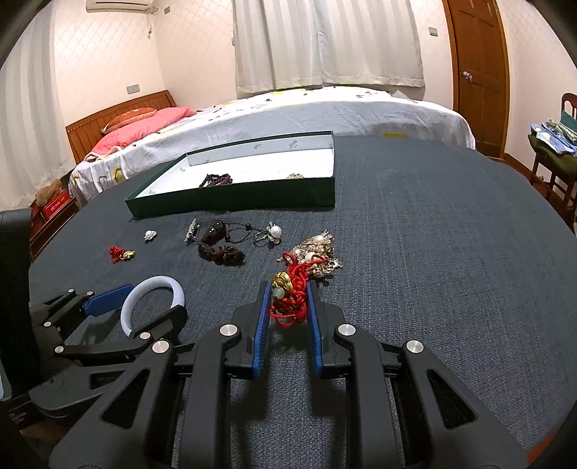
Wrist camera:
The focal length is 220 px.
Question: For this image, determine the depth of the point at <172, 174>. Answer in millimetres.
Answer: 412 mm

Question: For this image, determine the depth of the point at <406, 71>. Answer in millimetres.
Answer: 1327 mm

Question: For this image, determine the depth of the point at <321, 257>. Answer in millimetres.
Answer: 166 mm

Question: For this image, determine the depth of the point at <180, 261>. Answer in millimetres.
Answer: 208 mm

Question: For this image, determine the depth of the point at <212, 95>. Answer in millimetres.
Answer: 1852 mm

